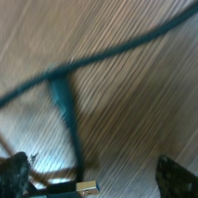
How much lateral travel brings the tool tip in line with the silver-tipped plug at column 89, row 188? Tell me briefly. 2 mm left to line up with the silver-tipped plug at column 89, row 188.
